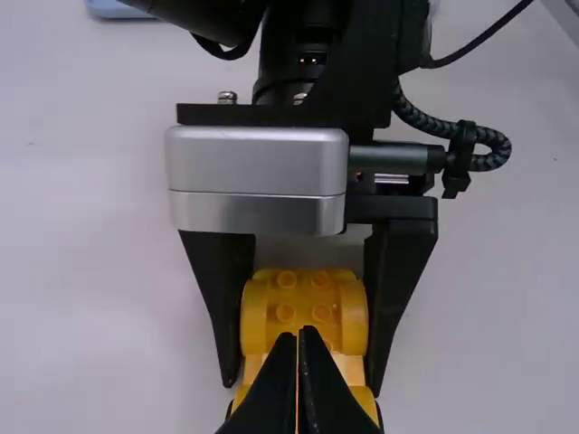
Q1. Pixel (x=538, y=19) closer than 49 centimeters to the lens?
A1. yes

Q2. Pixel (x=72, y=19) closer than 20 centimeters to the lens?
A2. no

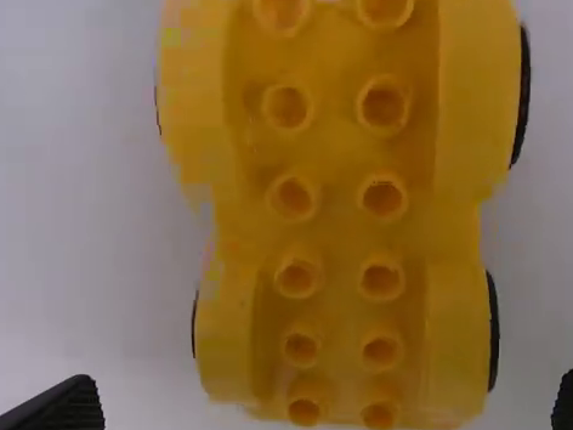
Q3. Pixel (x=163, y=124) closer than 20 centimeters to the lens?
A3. yes

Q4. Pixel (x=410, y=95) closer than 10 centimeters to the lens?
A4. yes

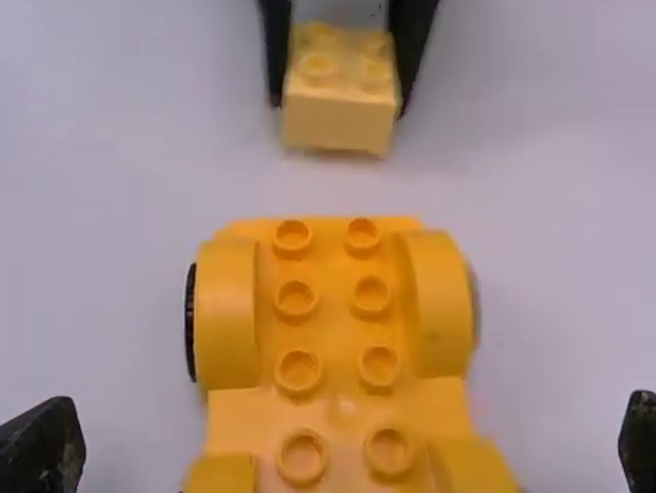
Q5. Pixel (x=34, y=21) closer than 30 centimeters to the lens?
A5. yes

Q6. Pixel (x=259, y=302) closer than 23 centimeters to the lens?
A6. yes

